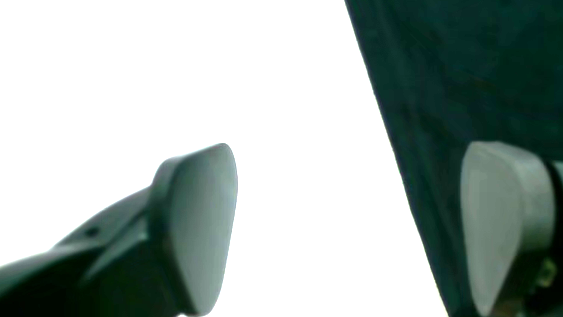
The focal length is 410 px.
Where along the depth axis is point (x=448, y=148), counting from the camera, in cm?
19.5
